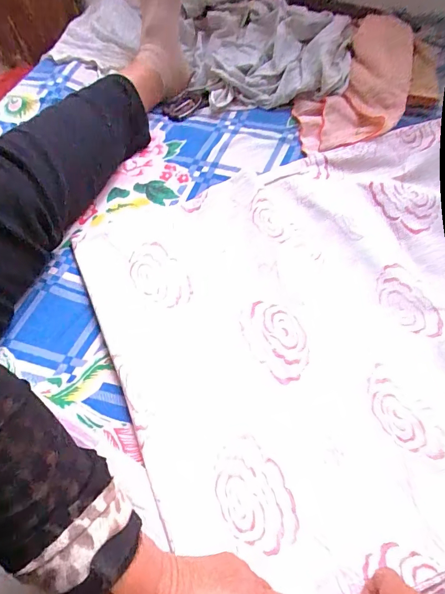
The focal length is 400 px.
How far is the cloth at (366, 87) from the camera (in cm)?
65.5
